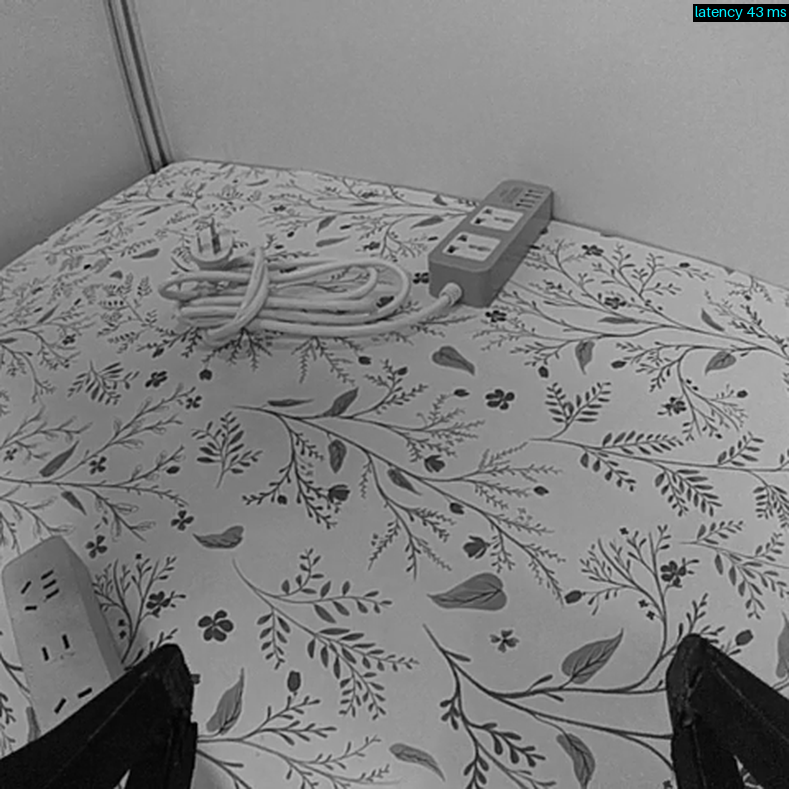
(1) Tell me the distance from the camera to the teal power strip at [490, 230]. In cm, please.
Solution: 41.7 centimeters.
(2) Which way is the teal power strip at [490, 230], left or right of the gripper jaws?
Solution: Right.
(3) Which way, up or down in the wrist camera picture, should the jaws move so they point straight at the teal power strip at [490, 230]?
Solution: Up.
